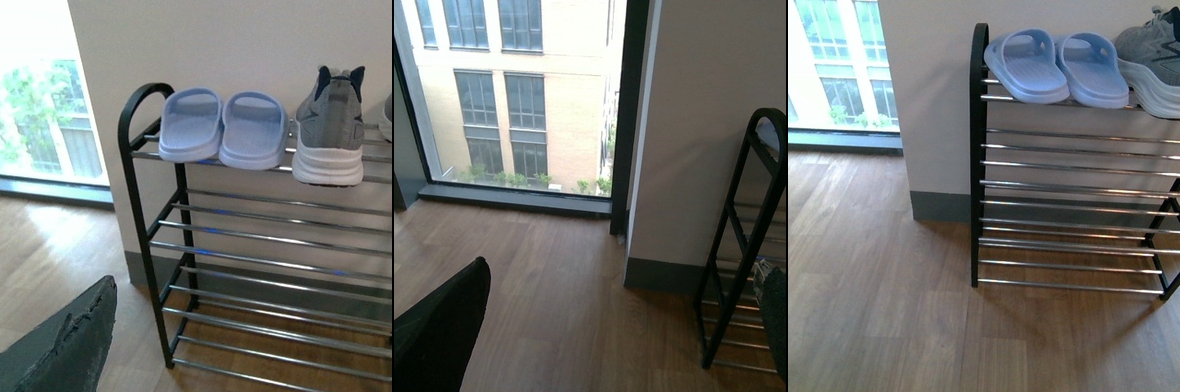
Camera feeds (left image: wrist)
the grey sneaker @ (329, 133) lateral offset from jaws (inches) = right: 3.8
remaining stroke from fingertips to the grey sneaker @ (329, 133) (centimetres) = 33.6
